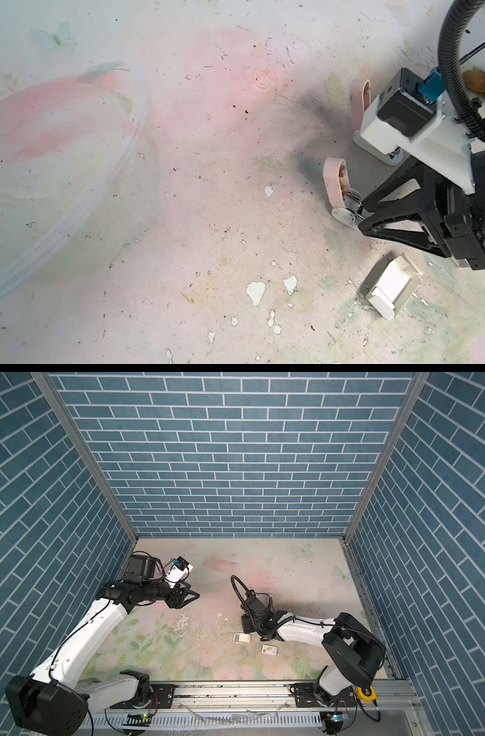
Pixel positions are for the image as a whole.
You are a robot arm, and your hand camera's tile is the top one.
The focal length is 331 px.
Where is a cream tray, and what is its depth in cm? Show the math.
Location: (389, 284)
Edge pixels: (380, 274), (409, 299)
Apparent size = √((409 - 380)² + (299 - 274)²) = 38 px
Real size ≈ 3.8 cm
Depth = focal length × real size / apparent size = 331 × 3.8 / 38 = 33.1 cm
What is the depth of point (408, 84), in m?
0.218
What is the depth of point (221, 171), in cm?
35.4
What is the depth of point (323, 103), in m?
0.419
